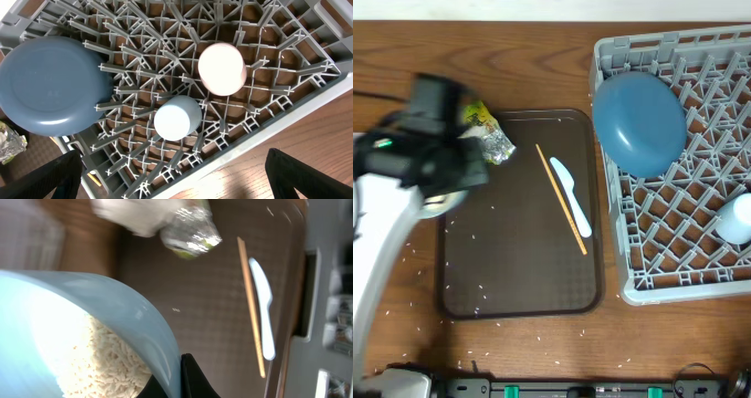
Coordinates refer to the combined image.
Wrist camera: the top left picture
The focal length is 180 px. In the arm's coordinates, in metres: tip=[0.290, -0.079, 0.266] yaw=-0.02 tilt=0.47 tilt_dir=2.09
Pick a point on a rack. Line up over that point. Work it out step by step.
Rack: pixel (165, 27)
Where the gripper would land: (209, 113)
Error right in the image ≈ -0.090 m
Error up in the image ≈ 0.171 m
Image right, in the arm's axes = (cos(yaw), sin(yaw)) = (cos(-0.02), sin(-0.02)) = (1.000, -0.020)
Image up, in the arm's axes = (-sin(yaw), cos(yaw)) = (0.020, 1.000)
Move = error right × image right + error up × image up = -0.090 × (1.000, -0.020) + 0.171 × (0.020, 1.000) = (-0.087, 0.173) m
Goal = tip + move = (0.290, -0.079) + (-0.087, 0.173) = (0.203, 0.094) m
Distance to move = √((-0.087)² + 0.173²) = 0.194 m
Already lined up (within 0.02 m)? 0.194 ≥ 0.02, so no
